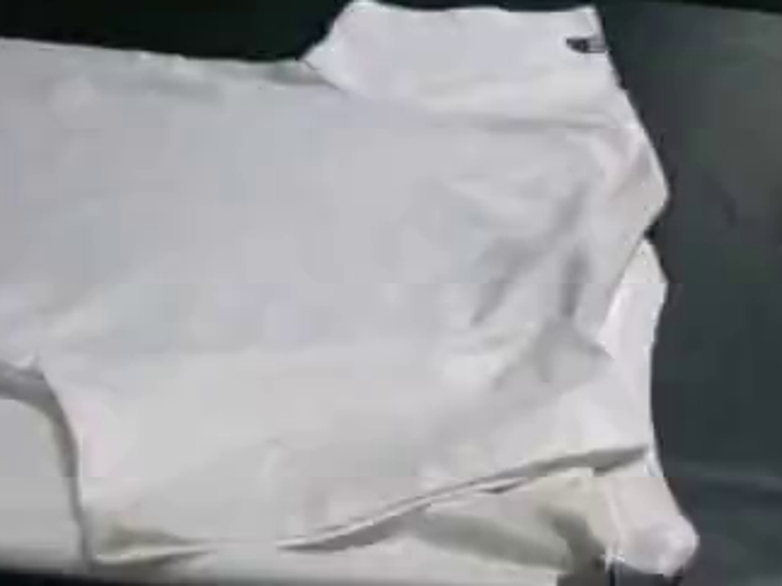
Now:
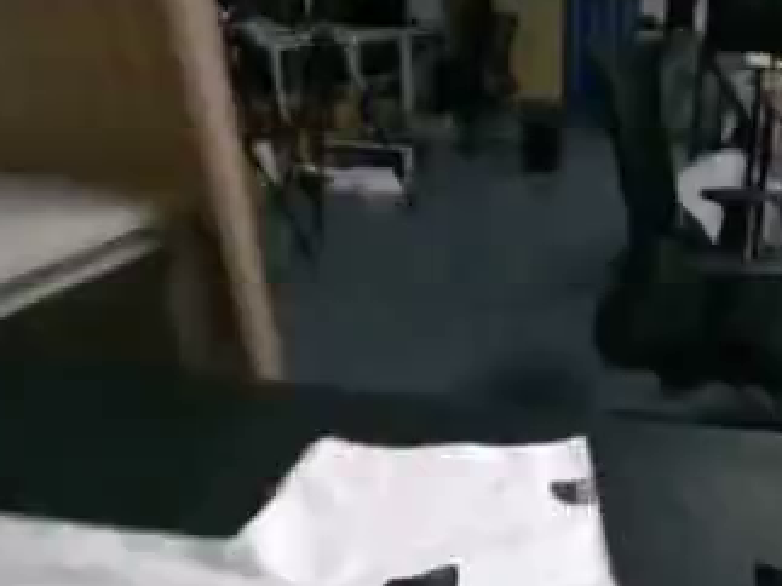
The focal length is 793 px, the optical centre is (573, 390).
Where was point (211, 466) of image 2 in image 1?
[260, 19]
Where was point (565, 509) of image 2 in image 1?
[579, 56]
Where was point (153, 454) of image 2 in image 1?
[203, 10]
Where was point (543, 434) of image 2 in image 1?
[555, 3]
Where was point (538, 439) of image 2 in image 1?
[551, 7]
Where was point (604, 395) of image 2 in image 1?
hidden
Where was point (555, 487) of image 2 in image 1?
[570, 42]
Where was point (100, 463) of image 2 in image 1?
[156, 15]
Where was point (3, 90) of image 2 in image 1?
out of view
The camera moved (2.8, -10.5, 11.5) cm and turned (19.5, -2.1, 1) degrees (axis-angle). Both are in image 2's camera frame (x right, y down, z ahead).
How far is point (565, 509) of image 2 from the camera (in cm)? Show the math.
Match in image 1: (579, 56)
Lens distortion: small
Corrected for the turn = (579, 56) rotated by (-19.5, 2.1, -1) degrees = (604, 343)
Disparity in y = 343 − 509 = -166 px
Pixels from centre = 343 − 390 = -47 px
Depth = (focal length × move down − pixels from centre × move ahead) / disparity = (793 × (-10.5) − (-47) × 11.5) / (-166) = (-8326.5 − (-540.5)) / (-166) = -7786 / (-166) = 46.9 cm
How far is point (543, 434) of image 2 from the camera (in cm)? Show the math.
Match in image 1: (555, 3)
Lens distortion: small
Corrected for the turn = (555, 3) rotated by (-19.5, 2.1, -1) degrees = (581, 300)
Disparity in y = 300 − 434 = -134 px
Pixels from centre = 300 − 390 = -90 px
Depth = (focal length × move down − pixels from centre × move ahead) / disparity = (793 × (-10.5) − (-90) × 11.5) / (-134) = (-8326.5 − (-1035)) / (-134) = -7291.5 / (-134) = 54.4 cm
